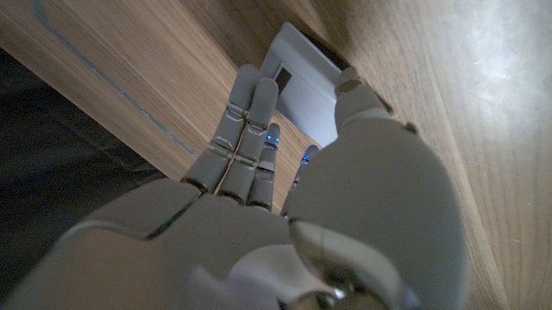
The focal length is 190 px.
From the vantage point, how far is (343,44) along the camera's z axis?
0.447 feet

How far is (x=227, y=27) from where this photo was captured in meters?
0.16

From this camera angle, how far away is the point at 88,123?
18.45 inches

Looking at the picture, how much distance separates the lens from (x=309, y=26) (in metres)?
0.14

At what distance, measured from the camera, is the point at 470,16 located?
0.10m

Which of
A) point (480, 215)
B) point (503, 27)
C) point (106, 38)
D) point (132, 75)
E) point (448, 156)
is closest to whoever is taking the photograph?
point (503, 27)

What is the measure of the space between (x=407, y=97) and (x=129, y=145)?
60.4 centimetres

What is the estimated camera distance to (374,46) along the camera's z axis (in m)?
0.13

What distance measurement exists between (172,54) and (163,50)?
0.42 inches

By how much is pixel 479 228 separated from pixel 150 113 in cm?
47.8

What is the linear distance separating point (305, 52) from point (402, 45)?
6.2 cm

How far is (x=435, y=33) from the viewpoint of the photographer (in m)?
0.11

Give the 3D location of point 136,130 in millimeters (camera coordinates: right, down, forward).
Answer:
(-304, -62, 408)

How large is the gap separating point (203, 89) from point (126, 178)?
42.5cm

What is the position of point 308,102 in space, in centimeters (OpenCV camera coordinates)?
(2.2, -4.1, 14.3)

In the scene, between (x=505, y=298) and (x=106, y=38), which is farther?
(x=505, y=298)

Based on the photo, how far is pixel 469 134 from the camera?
0.15 m

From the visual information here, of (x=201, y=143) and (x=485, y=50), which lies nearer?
(x=485, y=50)

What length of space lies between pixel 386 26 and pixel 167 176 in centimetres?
61.0

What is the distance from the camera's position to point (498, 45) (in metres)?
0.11

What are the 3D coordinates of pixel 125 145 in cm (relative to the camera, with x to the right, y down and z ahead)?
(-40.7, -3.9, 50.8)

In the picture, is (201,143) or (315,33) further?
(201,143)

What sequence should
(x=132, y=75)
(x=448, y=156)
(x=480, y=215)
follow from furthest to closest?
(x=132, y=75) → (x=480, y=215) → (x=448, y=156)
